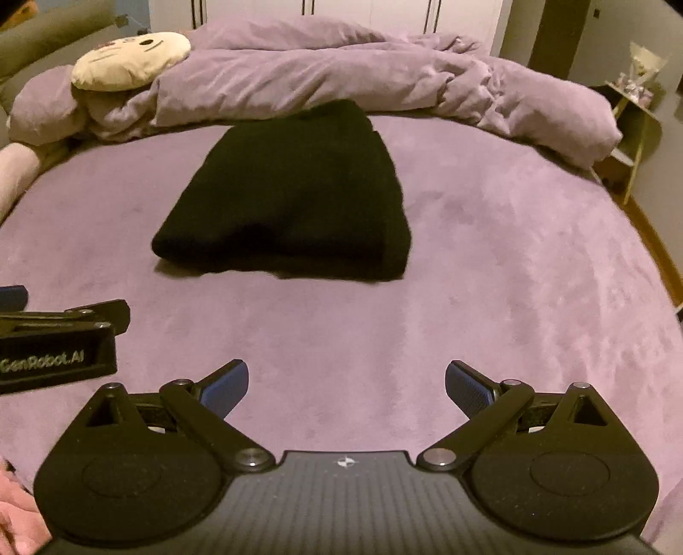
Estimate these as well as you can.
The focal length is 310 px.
Does the surface at (615, 291) lie farther from the camera than the surface at (613, 239)? No
Along the viewing direction, how far away is the surface at (587, 119)? Approx. 465 millimeters
Distance from camera: which is greater, the surface at (485, 253) or the surface at (497, 183)? The surface at (497, 183)
In this image, which is closer: the surface at (361, 62) or the surface at (353, 422)? The surface at (353, 422)
Now find how far the surface at (613, 239) is from the surface at (497, 183). Approx. 258 millimeters
Q: distance between the surface at (615, 291) and the surface at (587, 119)? Approx. 404 millimeters
